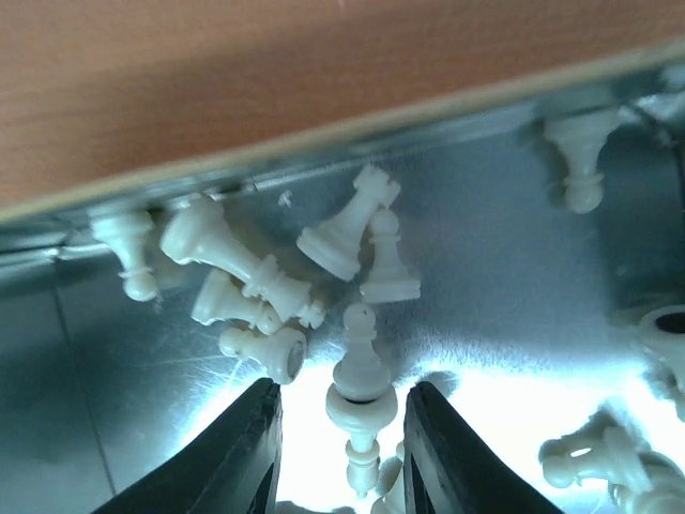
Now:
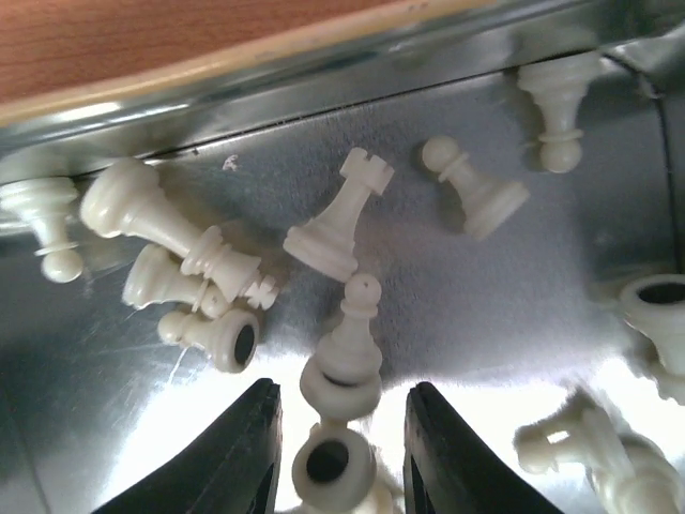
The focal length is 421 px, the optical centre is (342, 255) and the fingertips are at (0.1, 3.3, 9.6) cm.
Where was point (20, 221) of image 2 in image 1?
[103, 246]
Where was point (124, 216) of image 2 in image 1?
[197, 248]
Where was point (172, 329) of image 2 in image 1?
[231, 343]
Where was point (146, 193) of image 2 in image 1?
[214, 227]
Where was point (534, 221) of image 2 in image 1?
[558, 253]
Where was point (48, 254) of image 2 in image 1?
[129, 277]
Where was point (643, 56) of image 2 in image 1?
[659, 107]
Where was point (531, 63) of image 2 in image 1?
[555, 117]
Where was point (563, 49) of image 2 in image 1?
[583, 106]
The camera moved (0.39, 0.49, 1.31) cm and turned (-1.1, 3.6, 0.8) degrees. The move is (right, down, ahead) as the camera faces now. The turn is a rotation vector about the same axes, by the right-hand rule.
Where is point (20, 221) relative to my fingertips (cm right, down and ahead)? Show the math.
In image 1: (103, 246)
Lens distortion: small
Corrected for the turn = (103, 246) rotated by (1.1, -3.6, -0.8) degrees = (66, 241)
Parallax in x = 66 - 20 = 46 px
Pixels from centre = 66 - 342 = -276 px
Depth = (focal length * move right - pixels from centre * move ahead) / parallax = (421 * 0.39 - (-276) * 1.31) / 46 = (164.19 - (-361.56)) / 46 = 525.75 / 46 = 11.4 cm
Right of the camera = (x - centre x) * depth / focal length = (20 - 342) * 11.4 / 421 = -8.7 cm
Down from the camera = (y - centre y) * depth / focal length = (221 - 255) * 11.4 / 421 = -0.9 cm
Offset = (right, down, depth) - fingertips = (-8.7, -0.9, 11.4) - (0.1, 3.3, 9.6) = (-8.8, -4.2, 1.8) cm
Would closing now pinch that exact spot? no
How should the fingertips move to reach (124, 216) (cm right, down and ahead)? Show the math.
In image 1: (197, 248)
Lens distortion: small
Corrected for the turn = (197, 248) rotated by (1.1, -3.6, -0.8) degrees = (166, 242)
Parallax in x = 166 - 124 = 42 px
Pixels from centre = 166 - 342 = -176 px
Depth = (focal length * move right - pixels from centre * move ahead) / parallax = (421 * 0.39 - (-176) * 1.31) / 42 = (164.19 - (-230.56)) / 42 = 394.75 / 42 = 9.4 cm
Right of the camera = (x - centre x) * depth / focal length = (124 - 342) * 9.4 / 421 = -4.9 cm
Down from the camera = (y - centre y) * depth / focal length = (216 - 255) * 9.4 / 421 = -0.9 cm
Offset = (right, down, depth) - fingertips = (-4.9, -0.9, 9.4) - (0.1, 3.3, 9.6) = (-5.0, -4.2, -0.2) cm
Would closing now pinch that exact spot? no
